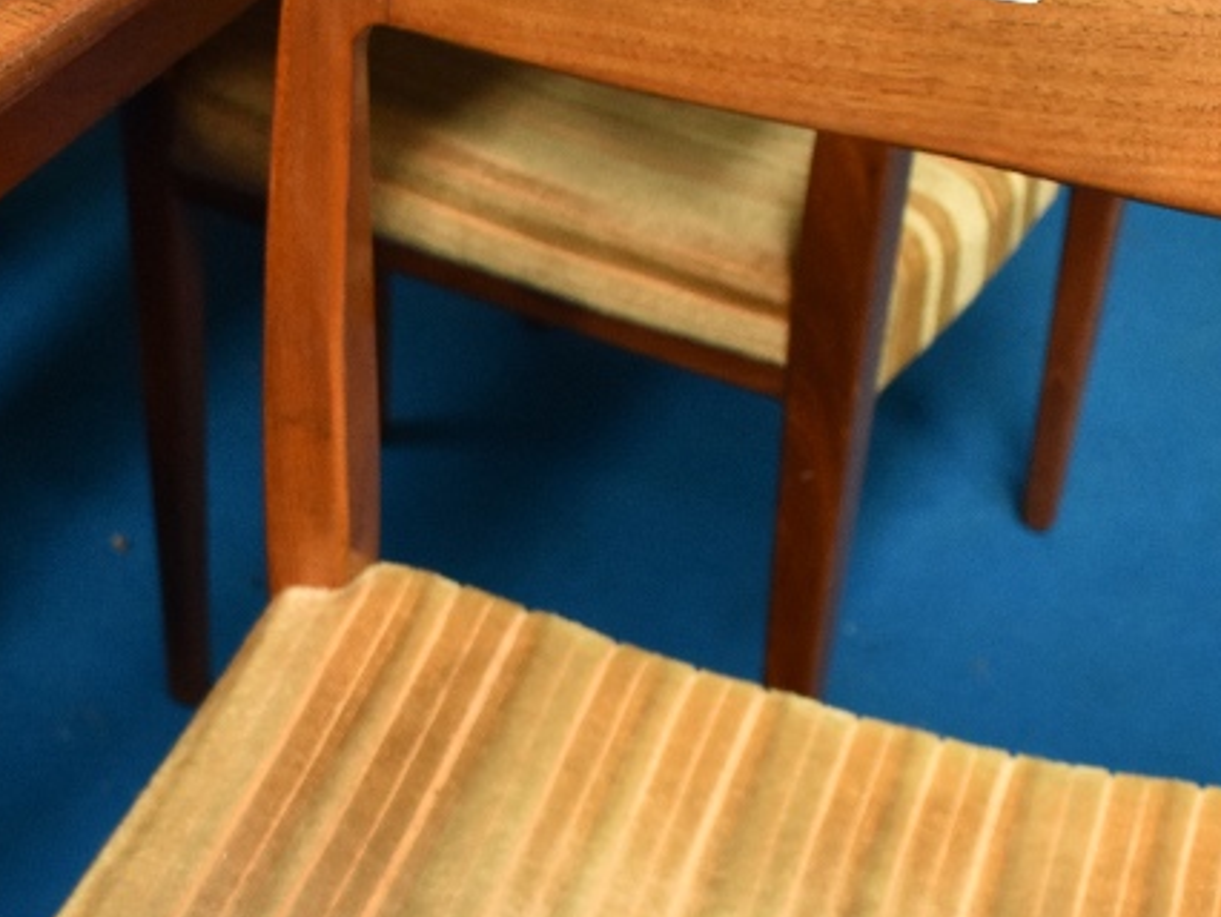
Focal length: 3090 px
### Where along the depth axis is the chair seat cushion at pixel (606, 187), counting from the camera? Roughly is fine.
159cm.

### Identify whichever of point (290, 743) and point (697, 551) lies farther from the camera.
Point (697, 551).

### Is point (93, 485) farther from the camera than point (1067, 7)? Answer yes or no.
Yes.

### how far is it the chair seat cushion at pixel (606, 187) to point (1067, 7)
Roughly is fine.
41cm.

### What is the true 3D distance from point (697, 551) to point (93, 485)? Roughly is fine.
42cm.

